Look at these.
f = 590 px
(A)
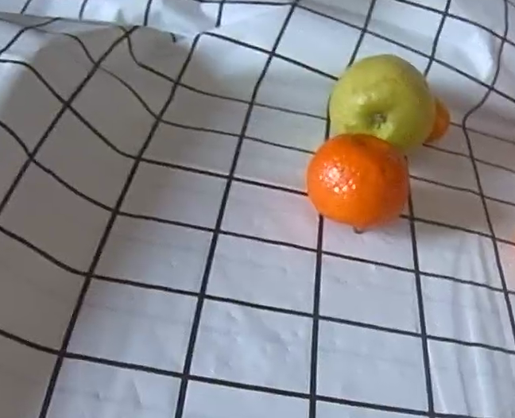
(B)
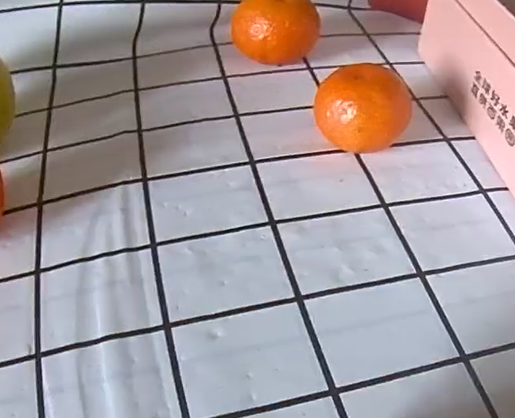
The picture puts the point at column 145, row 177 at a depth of twenty-six centimetres.
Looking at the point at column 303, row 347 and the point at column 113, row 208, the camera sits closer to the point at column 303, row 347.
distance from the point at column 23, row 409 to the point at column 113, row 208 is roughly nine centimetres
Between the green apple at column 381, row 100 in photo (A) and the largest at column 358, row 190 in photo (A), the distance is six centimetres.
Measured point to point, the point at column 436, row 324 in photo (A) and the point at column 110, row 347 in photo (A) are fourteen centimetres apart.
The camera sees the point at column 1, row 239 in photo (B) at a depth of twenty-three centimetres.
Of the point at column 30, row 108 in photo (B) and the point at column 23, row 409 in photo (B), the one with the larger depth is the point at column 30, row 108 in photo (B).
